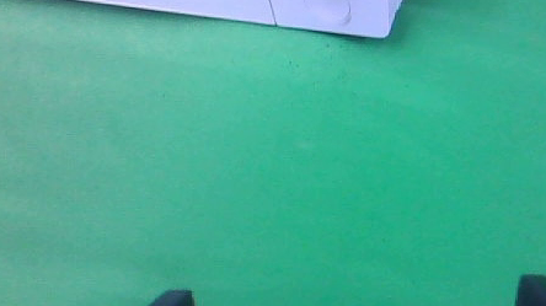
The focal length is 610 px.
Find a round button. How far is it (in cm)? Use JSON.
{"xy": [326, 4], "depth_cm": 44.8}
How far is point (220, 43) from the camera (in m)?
0.50
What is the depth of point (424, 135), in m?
0.45
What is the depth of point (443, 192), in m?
0.42
